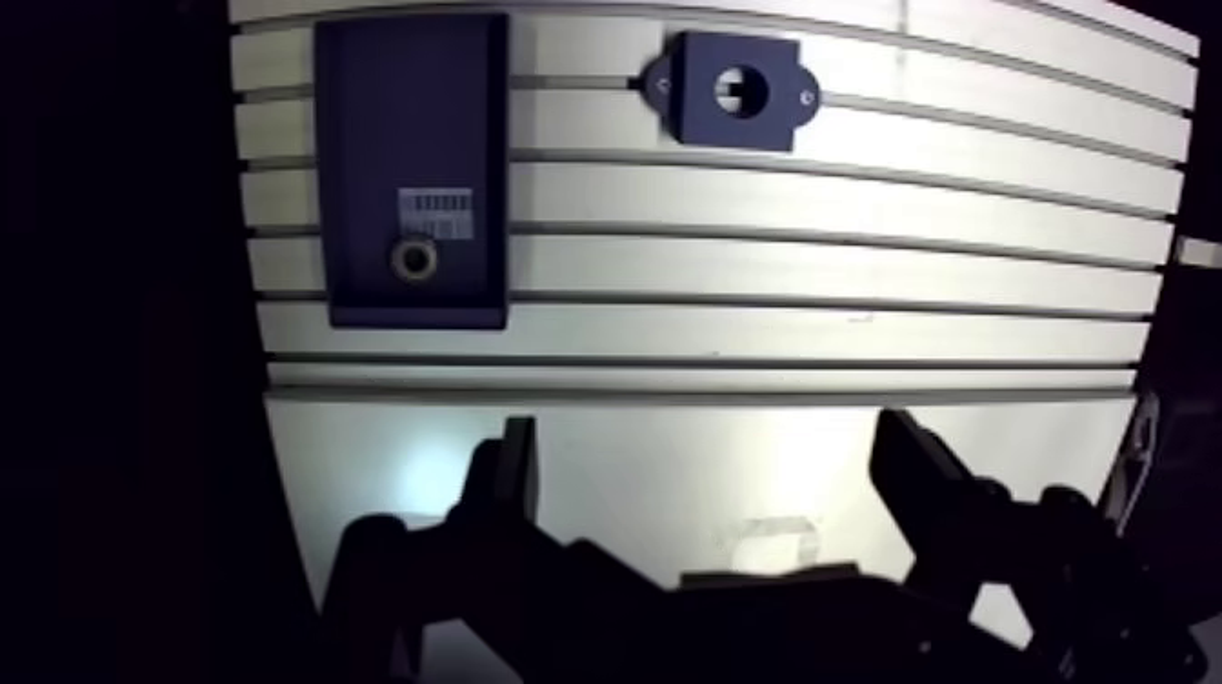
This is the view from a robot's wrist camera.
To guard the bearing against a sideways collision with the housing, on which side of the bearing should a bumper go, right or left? Right.
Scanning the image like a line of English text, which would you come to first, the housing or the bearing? The bearing.
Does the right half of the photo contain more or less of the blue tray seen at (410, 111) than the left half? Less.
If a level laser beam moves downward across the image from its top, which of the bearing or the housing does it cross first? The housing.
